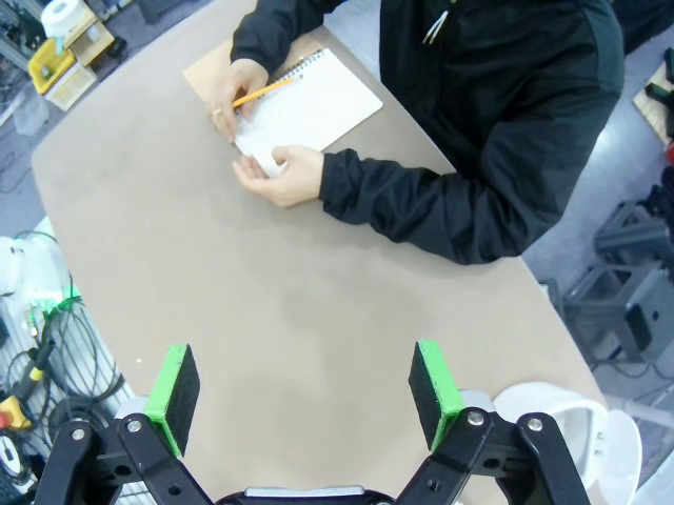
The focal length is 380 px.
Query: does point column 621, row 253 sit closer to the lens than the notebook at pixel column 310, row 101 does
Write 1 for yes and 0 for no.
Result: 0
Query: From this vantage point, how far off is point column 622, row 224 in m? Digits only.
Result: 1.29
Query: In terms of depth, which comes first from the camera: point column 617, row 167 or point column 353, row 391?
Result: point column 353, row 391
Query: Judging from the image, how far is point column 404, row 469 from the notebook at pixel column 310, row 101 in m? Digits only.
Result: 0.56
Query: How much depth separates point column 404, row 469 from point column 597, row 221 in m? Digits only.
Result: 0.90
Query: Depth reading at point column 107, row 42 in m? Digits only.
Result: 1.43
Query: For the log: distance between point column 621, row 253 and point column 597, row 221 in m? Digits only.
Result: 0.21
